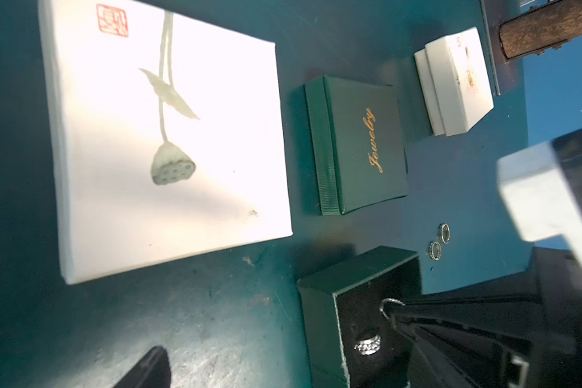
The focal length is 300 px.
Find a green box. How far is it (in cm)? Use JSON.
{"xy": [353, 110], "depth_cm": 20.0}
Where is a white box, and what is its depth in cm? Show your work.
Position in the image: (154, 201)
Opposite edges: (50, 128), (279, 108)
Apparent size = √((279 - 50)² + (128 - 108)²) = 230 px
Physical size ≈ 8.4 cm
Depth = focal length · physical size / apparent size = 300 · 8.4 / 230 = 11.0 cm
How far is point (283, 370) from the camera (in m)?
0.175
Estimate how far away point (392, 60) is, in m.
0.273
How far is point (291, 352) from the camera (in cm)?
17.9
